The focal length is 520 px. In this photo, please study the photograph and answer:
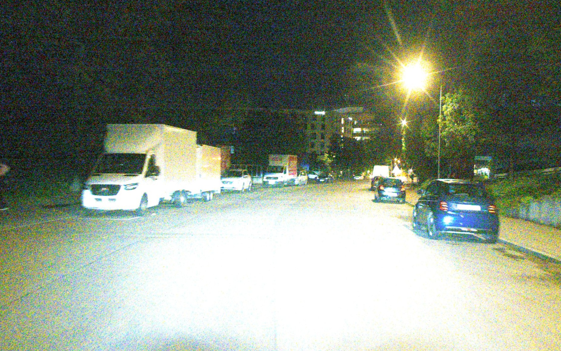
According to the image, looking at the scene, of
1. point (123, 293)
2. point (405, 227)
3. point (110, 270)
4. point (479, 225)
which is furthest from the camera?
point (405, 227)

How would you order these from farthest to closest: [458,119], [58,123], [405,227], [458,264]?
[458,119] → [58,123] → [405,227] → [458,264]

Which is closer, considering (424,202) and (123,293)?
(123,293)

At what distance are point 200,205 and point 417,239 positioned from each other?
13.5 metres

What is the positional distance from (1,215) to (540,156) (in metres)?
62.8

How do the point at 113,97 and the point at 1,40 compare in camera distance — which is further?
the point at 113,97

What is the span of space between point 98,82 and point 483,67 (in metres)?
18.7

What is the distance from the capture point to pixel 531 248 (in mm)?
11468

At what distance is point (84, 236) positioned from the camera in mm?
12276

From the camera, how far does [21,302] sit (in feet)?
20.0

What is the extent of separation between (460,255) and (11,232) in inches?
431

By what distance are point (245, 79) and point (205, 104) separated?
11.6 ft

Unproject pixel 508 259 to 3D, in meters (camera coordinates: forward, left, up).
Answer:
(10.46, -4.64, -1.62)

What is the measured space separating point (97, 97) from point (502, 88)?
18.7 metres

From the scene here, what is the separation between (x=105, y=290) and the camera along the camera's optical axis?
6588 mm

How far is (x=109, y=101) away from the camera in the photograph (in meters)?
22.6

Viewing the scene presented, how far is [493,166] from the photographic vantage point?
73.6 meters

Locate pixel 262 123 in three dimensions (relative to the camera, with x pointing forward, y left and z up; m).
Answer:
(60.13, 2.03, 5.73)

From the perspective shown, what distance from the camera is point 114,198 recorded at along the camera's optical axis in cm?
1687

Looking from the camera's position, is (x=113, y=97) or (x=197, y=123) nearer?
(x=113, y=97)

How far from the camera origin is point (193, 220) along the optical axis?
16659 mm

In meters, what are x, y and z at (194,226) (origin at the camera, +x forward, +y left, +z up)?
(14.79, 2.46, -1.38)

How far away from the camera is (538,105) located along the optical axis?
24183 millimetres
